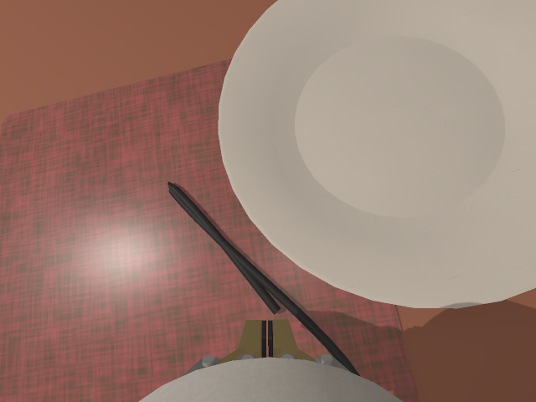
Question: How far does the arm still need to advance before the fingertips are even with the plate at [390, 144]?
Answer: ~1.9 in

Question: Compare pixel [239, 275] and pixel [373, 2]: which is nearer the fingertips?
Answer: Pixel [239, 275]

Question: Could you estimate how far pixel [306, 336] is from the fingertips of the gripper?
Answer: ~1.6 in

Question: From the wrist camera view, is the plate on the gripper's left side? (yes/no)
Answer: No

